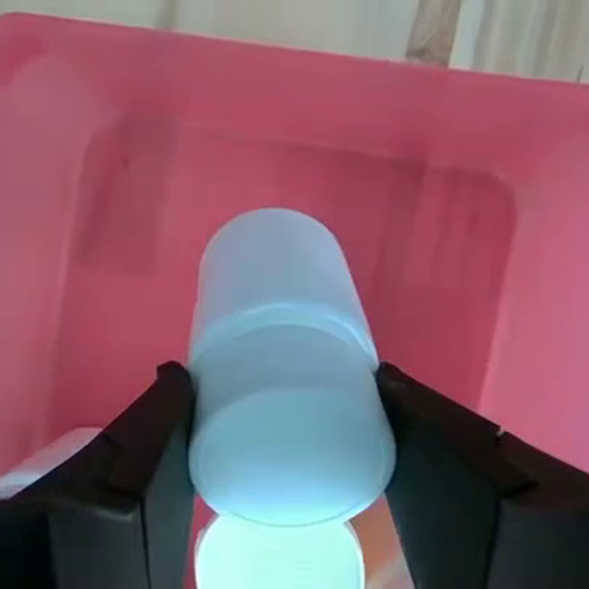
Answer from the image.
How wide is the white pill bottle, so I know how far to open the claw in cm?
3.5 cm

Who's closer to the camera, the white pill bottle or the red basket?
the white pill bottle

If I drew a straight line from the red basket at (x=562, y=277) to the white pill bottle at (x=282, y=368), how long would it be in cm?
15.1 cm

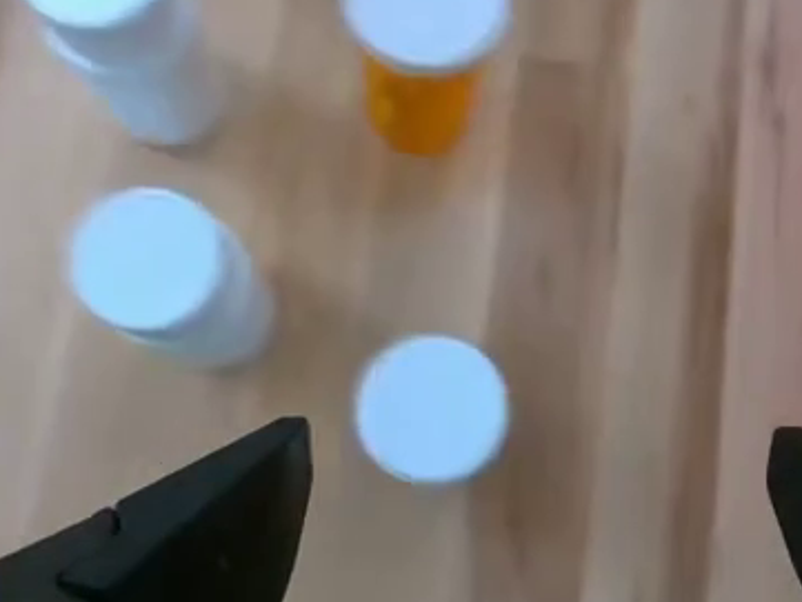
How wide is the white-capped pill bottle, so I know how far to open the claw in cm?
3.7 cm

